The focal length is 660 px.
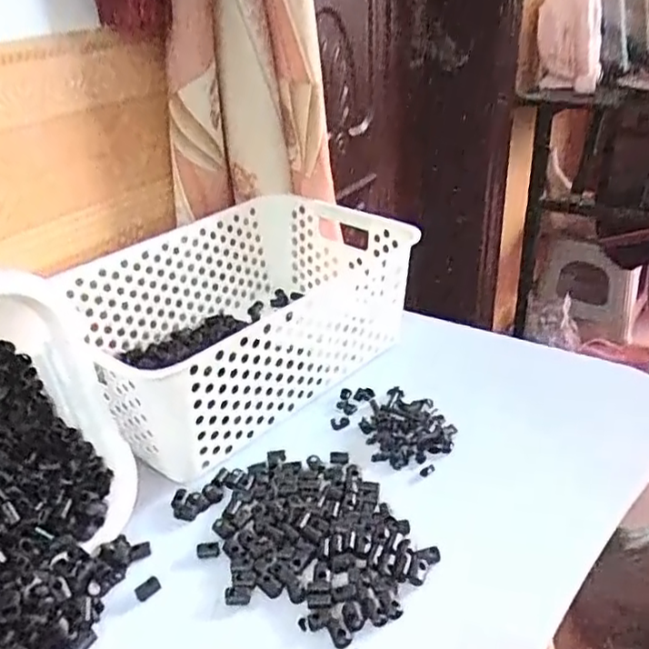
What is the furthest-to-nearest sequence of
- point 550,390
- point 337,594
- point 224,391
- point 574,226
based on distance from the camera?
point 574,226, point 550,390, point 224,391, point 337,594

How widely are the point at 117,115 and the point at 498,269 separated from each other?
4.525ft

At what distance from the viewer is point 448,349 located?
626 mm

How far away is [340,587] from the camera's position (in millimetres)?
403

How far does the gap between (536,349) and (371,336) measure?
0.520 ft

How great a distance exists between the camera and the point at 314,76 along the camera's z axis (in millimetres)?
625

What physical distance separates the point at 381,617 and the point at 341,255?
376 mm

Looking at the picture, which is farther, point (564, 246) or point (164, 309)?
point (564, 246)

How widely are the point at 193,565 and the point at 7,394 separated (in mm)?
165

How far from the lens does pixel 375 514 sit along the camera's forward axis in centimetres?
45.1

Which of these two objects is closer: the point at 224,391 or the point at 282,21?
the point at 224,391

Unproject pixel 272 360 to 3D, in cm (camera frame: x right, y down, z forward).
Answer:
(-4.0, 2.7, 50.4)

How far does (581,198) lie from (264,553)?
53.41 inches

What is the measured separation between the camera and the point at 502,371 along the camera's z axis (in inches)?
23.76

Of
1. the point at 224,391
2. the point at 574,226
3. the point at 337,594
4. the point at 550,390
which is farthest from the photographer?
the point at 574,226

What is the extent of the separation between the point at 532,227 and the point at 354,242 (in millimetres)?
1128

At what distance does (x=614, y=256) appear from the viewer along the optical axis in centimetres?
159.5

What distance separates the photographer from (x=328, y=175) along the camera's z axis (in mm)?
668

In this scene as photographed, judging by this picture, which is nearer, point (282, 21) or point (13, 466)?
point (13, 466)

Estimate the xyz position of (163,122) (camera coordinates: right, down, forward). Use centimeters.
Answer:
(-15.5, -19.4, 63.2)

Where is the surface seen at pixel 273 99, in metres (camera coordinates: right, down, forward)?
(-0.051, -0.224, 0.655)

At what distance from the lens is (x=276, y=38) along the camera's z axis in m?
0.62

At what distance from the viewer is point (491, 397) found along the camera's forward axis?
1.959 feet
